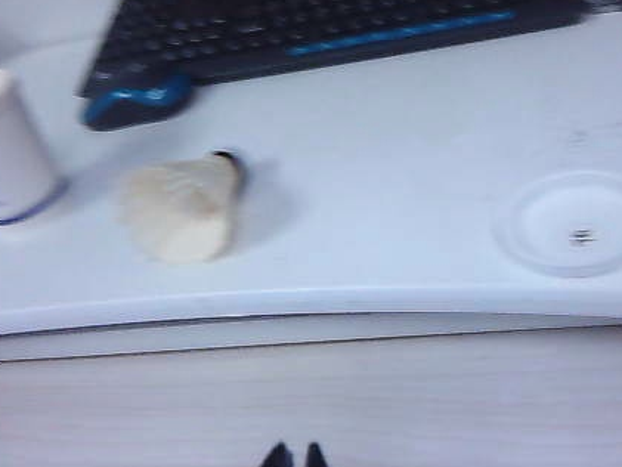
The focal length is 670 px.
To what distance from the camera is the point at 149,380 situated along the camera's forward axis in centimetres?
40.7

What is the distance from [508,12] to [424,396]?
0.29 meters

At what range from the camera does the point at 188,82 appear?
0.56 m

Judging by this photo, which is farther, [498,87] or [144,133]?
[144,133]

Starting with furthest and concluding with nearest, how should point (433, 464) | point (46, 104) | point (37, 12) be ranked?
point (37, 12) → point (46, 104) → point (433, 464)

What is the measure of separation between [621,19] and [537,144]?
15.0 centimetres

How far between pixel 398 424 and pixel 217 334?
114mm

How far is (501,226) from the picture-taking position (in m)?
0.32

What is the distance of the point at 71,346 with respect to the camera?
42.4 cm

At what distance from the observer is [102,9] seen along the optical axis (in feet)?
2.52

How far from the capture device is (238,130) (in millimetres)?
498

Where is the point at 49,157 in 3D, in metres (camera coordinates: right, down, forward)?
(-0.176, -0.052, 0.469)

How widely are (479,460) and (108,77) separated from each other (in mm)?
466

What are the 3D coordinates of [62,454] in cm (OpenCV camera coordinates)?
(-13.4, 12.0, 38.9)

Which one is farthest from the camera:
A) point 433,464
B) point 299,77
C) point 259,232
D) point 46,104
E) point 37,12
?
point 37,12

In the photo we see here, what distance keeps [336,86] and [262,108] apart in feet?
0.20

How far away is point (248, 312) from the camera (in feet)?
1.17

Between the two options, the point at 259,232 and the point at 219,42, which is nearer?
the point at 259,232

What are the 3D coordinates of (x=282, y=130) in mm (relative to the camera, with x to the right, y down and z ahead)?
(-20, -73, 477)

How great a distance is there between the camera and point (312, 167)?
16.80 inches

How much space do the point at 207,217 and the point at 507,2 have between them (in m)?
0.27

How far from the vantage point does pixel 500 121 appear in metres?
0.40

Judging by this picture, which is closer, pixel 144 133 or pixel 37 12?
pixel 144 133
